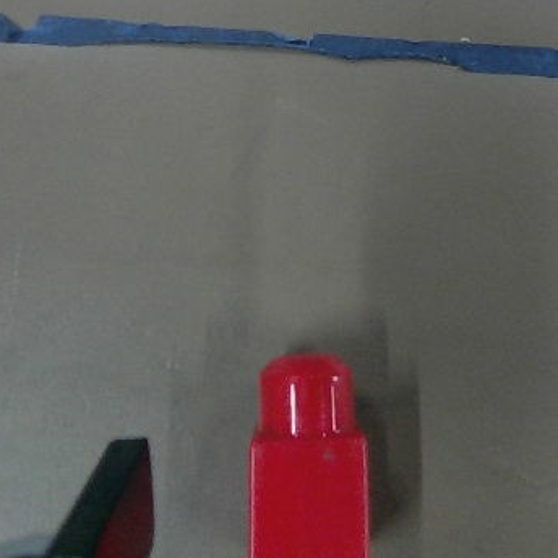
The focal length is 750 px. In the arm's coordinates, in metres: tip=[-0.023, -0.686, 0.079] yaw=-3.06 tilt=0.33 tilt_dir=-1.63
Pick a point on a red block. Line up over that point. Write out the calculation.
Red block: at (309, 451)
Spot straight below the gripper: (358, 428)
Offset right in the image ≈ -0.013 m
Offset up in the image ≈ -0.005 m
Image right, in the arm's axes = (cos(yaw), sin(yaw)) = (cos(-3.06), sin(-3.06)) = (-0.997, -0.082)
Image up, in the arm's axes = (-sin(yaw), cos(yaw)) = (0.082, -0.997)
Move = offset right · image right + offset up · image up = -0.013 · (-0.997, -0.082) + (-0.005) · (0.082, -0.997) = (0.013, 0.006) m
Goal = tip + move = (-0.023, -0.686) + (0.013, 0.006) = (-0.010, -0.680) m
Length of the move = √(0.013² + 0.006²) = 0.014 m
Lined up to begin with (within 0.02 m)? 0.014 < 0.02, so yes
